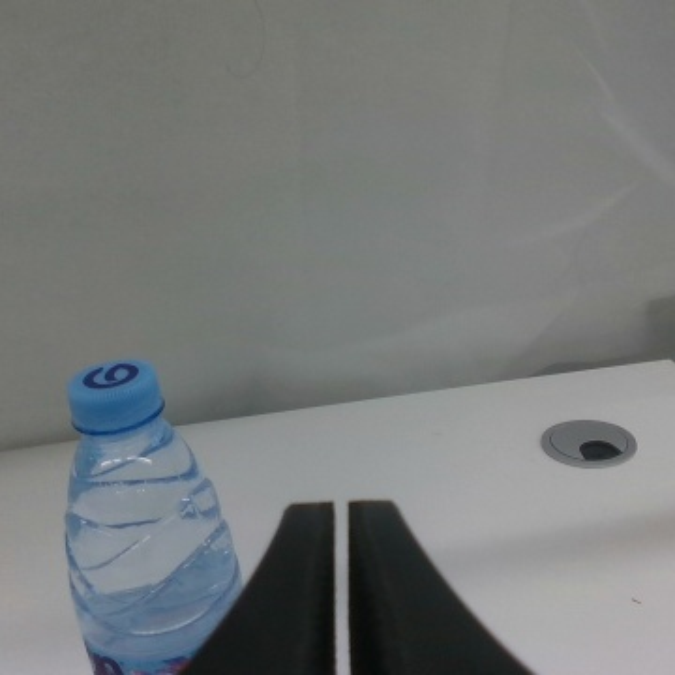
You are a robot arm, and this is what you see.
If the gripper moved sideways into the blue cap at pixel (117, 402), which side of the gripper, left or right, would trail behind the contact, as the camera sees it?
right

Reading the camera's view from left to right, is the gripper reached before the blue cap at pixel (117, 402)?
no

